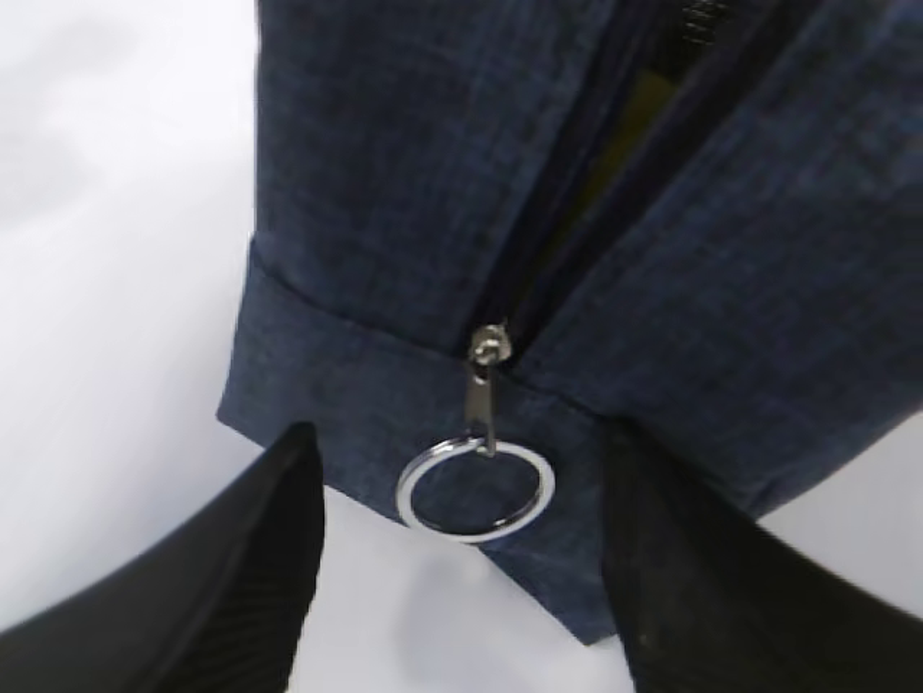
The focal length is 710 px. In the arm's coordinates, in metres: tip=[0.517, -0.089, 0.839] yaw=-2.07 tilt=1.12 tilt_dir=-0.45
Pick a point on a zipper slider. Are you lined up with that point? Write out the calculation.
Zipper slider: pixel (492, 347)
Where the gripper would land if lowered vertically: (489, 627)
Error right in the image ~ 0.008 m
Error up in the image ~ 0.013 m
Image right, in the arm's axes = (cos(yaw), sin(yaw)) = (cos(-2.07), sin(-2.07)) = (-0.479, -0.878)
Image up, in the arm's axes = (-sin(yaw), cos(yaw)) = (0.878, -0.479)
Move = error right * image right + error up * image up = 0.008 * (-0.479, -0.878) + 0.013 * (0.878, -0.479) = (0.008, -0.013) m
Goal = tip + move = (0.517, -0.089) + (0.008, -0.013) = (0.525, -0.102) m
Length of the move = sqrt(0.008**2 + (-0.013)**2) = 0.015 m
Lined up (within 0.02 m)? 0.015 < 0.02, so yes
